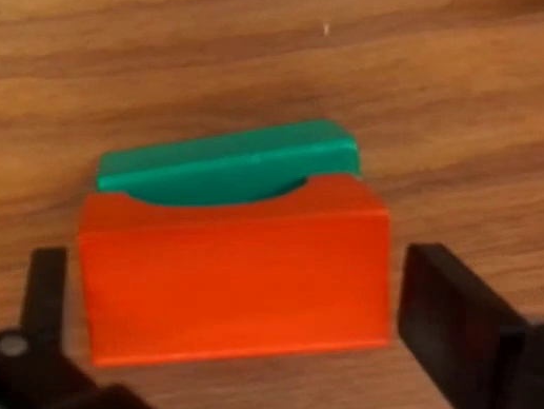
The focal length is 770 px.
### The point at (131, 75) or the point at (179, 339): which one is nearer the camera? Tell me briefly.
The point at (179, 339) is closer.

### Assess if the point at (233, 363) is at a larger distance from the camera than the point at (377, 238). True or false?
True.

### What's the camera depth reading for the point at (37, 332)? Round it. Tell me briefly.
It's 12 cm away.

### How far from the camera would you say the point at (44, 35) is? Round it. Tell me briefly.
The camera is 19 cm from the point at (44, 35).

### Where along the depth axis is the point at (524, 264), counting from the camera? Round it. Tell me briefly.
Approximately 23 cm.

